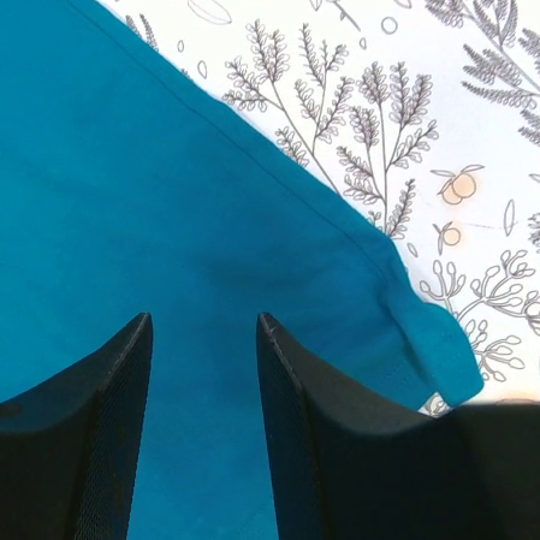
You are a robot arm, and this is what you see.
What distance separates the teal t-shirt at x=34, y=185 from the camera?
19.9 cm

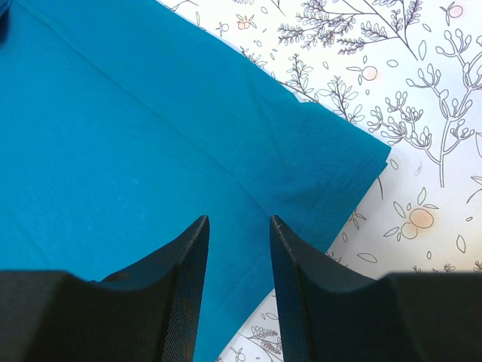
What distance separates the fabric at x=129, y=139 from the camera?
24.2 cm

